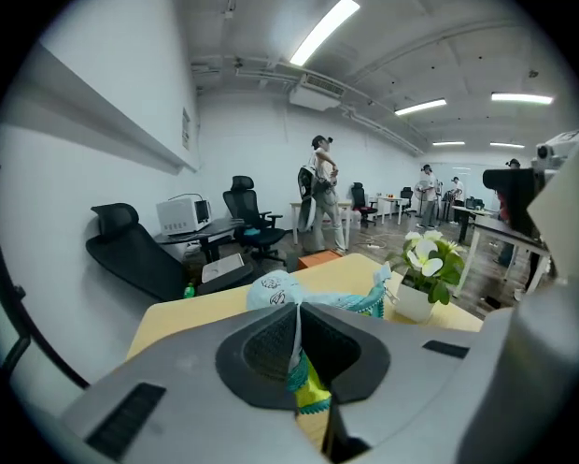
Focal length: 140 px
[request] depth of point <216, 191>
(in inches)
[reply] 93.9 inches
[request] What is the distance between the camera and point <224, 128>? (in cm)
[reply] 215.4 centimetres
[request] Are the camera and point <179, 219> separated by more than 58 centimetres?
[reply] Yes
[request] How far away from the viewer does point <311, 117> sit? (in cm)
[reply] 266.8 centimetres
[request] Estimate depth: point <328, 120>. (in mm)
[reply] 2818 millimetres
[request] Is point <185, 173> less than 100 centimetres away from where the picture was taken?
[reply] No
